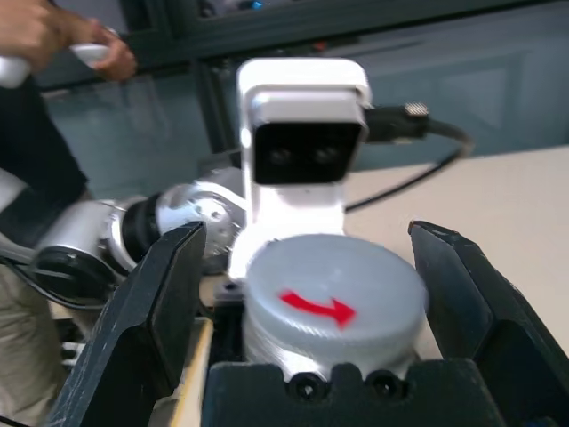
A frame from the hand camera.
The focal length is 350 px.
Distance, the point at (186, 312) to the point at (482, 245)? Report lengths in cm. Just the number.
42.6
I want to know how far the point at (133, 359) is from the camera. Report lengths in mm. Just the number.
74
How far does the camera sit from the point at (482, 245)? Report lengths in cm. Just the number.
42.3
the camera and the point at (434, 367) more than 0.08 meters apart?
No.
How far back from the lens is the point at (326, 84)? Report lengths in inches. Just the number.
5.5
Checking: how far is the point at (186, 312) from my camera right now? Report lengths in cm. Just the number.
9.9
